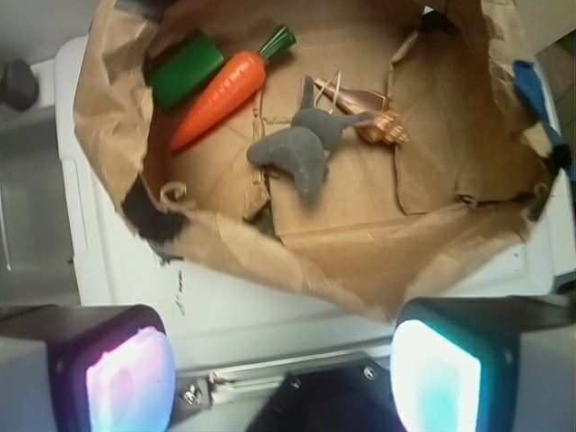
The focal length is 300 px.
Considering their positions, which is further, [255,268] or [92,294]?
[92,294]

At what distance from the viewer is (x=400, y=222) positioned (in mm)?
242

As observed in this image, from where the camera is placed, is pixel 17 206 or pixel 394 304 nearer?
pixel 394 304

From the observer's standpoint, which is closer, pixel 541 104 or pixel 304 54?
pixel 541 104

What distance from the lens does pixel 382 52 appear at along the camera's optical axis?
0.249 metres

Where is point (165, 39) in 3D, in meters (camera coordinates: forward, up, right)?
(0.217, 0.134, -0.093)

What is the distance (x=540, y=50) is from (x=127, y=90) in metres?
0.326

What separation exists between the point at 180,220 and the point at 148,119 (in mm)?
62

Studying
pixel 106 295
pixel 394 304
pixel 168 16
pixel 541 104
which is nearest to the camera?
pixel 394 304

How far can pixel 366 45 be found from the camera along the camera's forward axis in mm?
249

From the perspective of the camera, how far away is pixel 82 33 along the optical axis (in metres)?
0.235

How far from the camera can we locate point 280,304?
0.243 meters

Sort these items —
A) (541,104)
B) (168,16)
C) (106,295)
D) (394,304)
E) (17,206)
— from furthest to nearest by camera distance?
(17,206)
(106,295)
(168,16)
(541,104)
(394,304)

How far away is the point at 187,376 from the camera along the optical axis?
0.778ft

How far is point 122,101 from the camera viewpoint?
14.3 centimetres

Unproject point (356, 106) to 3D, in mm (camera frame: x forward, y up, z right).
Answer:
(232, 84, 52)

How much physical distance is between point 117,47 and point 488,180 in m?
0.251

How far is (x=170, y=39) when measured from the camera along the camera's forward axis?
22.0 centimetres

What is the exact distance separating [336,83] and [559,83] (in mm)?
222

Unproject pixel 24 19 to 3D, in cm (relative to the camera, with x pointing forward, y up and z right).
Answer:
(20.6, 16.2, -21.4)

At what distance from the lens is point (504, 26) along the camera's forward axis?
0.150m

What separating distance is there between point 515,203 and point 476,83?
0.394ft

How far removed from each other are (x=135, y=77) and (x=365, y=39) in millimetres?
191
